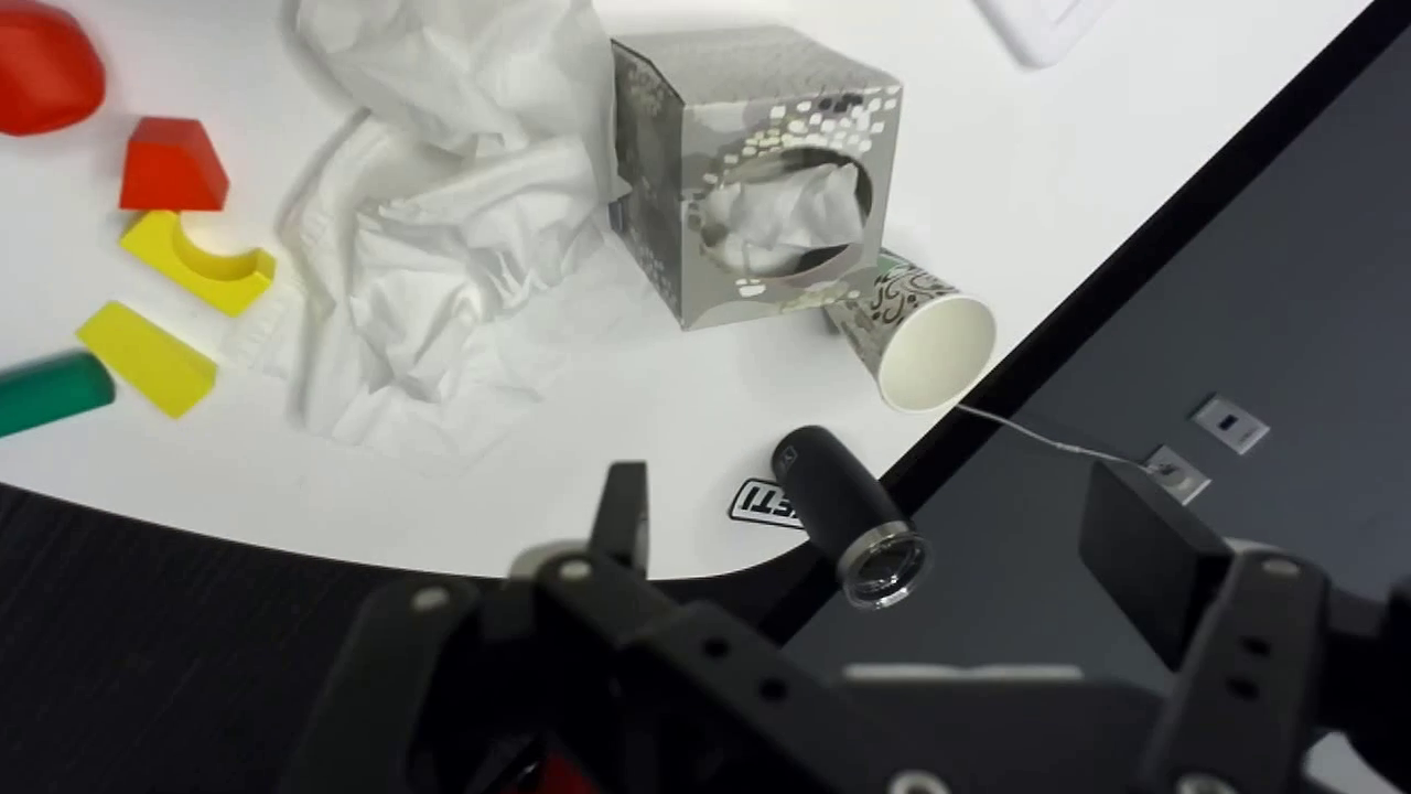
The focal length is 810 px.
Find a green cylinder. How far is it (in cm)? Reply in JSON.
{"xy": [61, 387], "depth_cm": 41.9}
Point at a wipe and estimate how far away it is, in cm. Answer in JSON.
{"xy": [786, 216], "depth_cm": 36.4}
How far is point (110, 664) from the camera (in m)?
1.49
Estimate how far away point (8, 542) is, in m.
1.28
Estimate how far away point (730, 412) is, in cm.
63.7
